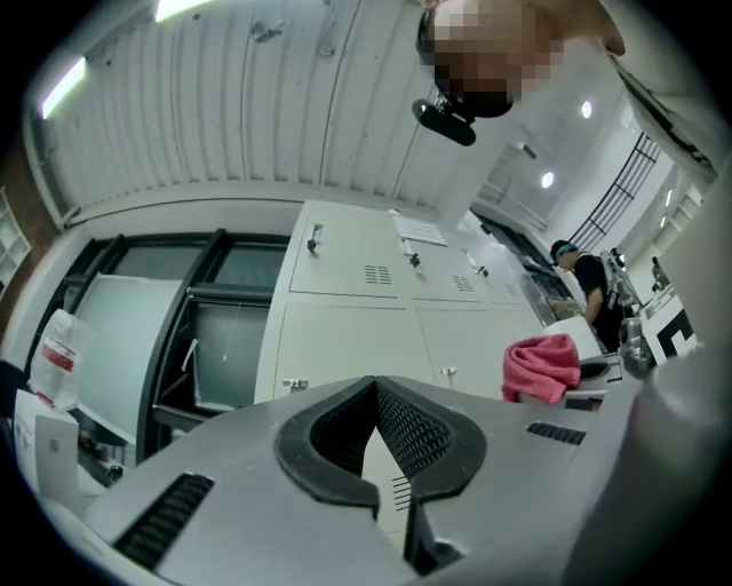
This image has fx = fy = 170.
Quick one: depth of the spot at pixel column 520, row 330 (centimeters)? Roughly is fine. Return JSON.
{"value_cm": 46}
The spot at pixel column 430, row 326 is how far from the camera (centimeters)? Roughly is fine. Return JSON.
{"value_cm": 38}
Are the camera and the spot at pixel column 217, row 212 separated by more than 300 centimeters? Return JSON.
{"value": false}
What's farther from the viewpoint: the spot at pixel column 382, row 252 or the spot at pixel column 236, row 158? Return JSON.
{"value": "spot at pixel column 236, row 158"}
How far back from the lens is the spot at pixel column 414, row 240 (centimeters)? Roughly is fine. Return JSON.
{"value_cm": 59}
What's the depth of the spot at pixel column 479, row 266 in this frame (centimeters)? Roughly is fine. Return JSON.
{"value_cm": 62}
